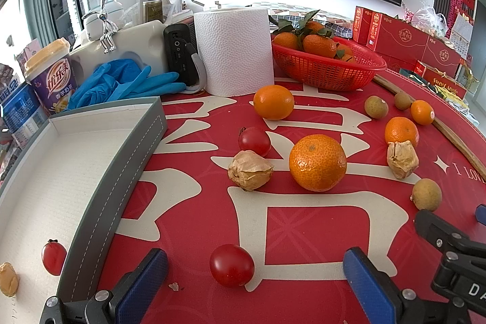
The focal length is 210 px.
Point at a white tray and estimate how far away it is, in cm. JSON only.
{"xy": [83, 177], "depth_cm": 14.7}
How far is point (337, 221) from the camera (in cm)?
12.6
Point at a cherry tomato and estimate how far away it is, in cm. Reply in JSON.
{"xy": [230, 263], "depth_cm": 9.4}
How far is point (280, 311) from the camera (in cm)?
9.6
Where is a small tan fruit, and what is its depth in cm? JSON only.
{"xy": [376, 107], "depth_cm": 18.2}
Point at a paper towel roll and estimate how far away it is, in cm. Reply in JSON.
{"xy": [234, 41], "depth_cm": 16.4}
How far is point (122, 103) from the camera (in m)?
0.162
